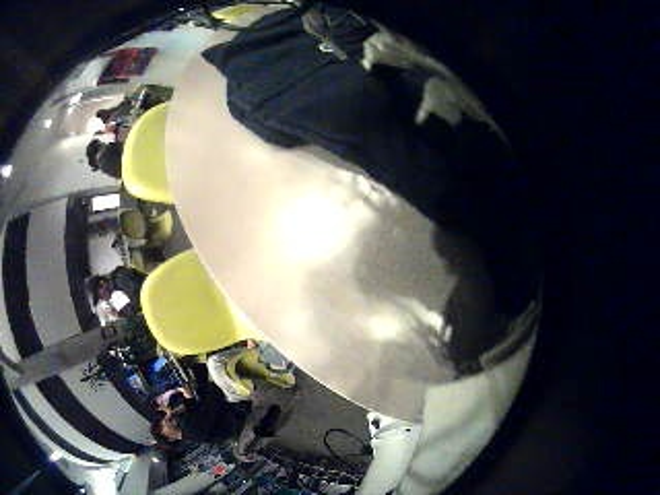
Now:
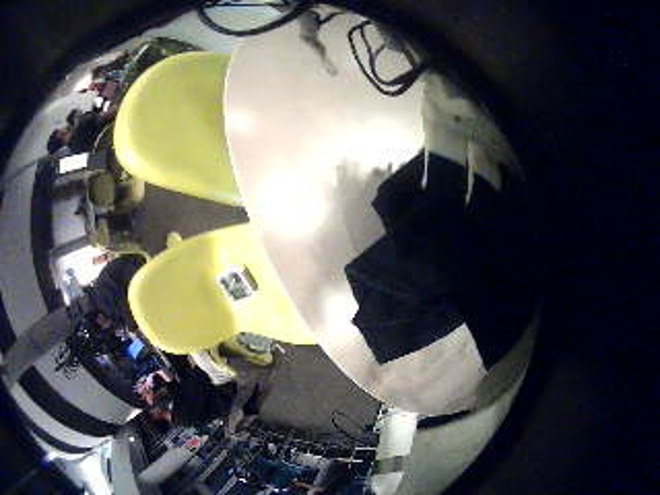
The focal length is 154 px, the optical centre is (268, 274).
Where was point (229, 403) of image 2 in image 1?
[242, 422]
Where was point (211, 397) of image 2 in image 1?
[224, 414]
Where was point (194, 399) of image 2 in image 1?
[206, 414]
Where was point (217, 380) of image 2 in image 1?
[231, 397]
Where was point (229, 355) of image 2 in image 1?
[247, 374]
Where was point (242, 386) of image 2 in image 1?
[257, 406]
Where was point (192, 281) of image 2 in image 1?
[197, 287]
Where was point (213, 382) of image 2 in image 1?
[227, 399]
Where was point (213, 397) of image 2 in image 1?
[226, 414]
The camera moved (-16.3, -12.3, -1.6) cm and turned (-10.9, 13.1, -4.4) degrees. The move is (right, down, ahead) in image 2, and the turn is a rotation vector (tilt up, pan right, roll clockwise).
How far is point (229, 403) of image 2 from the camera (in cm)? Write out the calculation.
Match in image 1: (242, 422)
Lens distortion: too large to triangulate
Estimated depth ≈ 92.7 cm
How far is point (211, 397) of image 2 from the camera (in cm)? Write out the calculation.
Match in image 1: (224, 414)
Lens distortion: too large to triangulate
Estimated depth ≈ 92.2 cm
